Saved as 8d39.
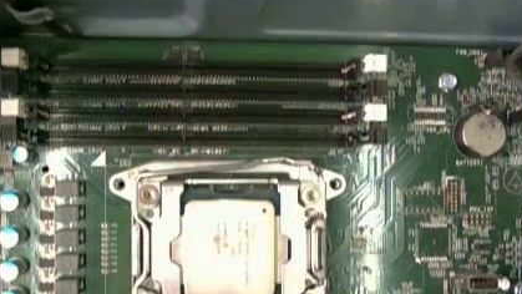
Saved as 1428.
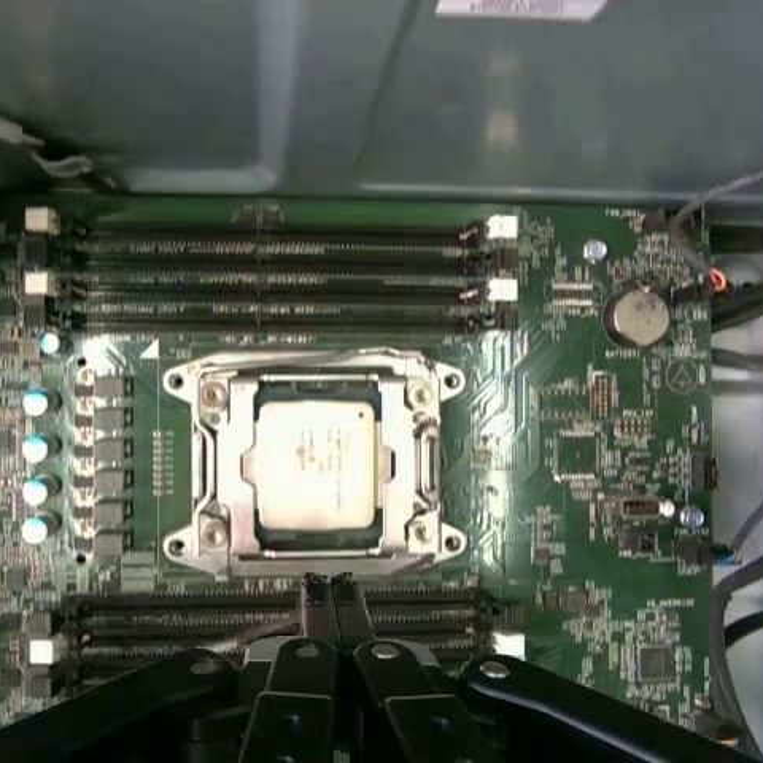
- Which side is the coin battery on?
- right
